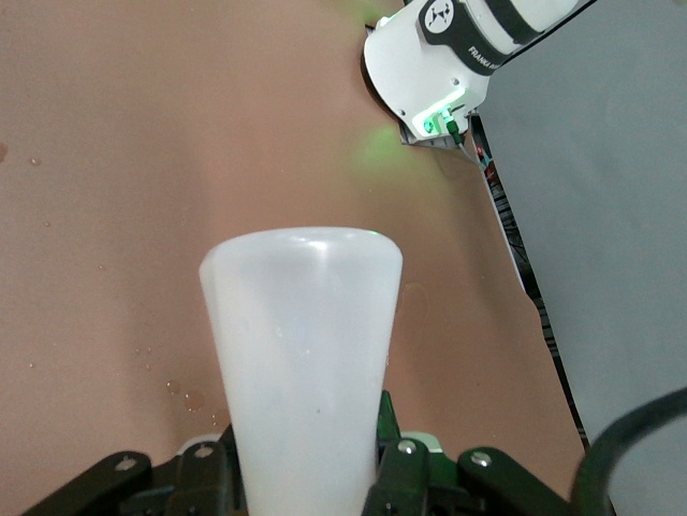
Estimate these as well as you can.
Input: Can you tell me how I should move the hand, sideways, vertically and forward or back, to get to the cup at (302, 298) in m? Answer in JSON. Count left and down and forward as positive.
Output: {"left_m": 0.001, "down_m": -0.055, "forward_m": -0.046}
